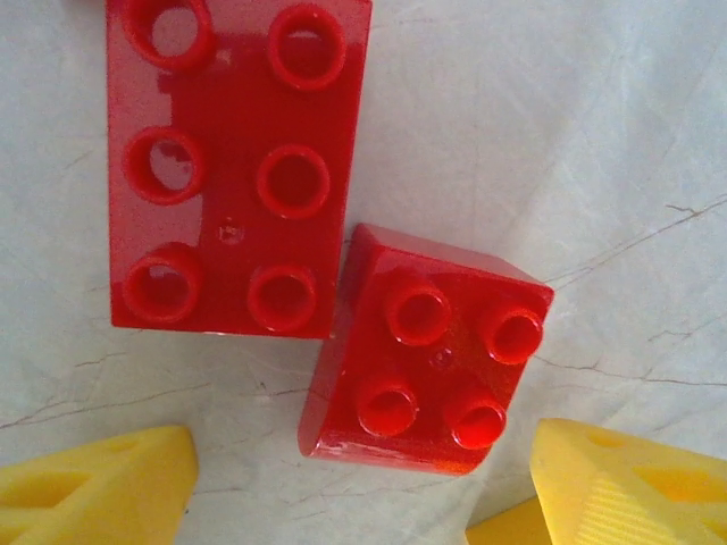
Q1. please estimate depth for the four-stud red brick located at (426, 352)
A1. 2.7 in

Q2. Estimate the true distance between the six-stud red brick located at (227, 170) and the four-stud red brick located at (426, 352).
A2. 1.6 in

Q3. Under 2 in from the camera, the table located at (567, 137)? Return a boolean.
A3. False

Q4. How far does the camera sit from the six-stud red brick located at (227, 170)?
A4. 2.3 in

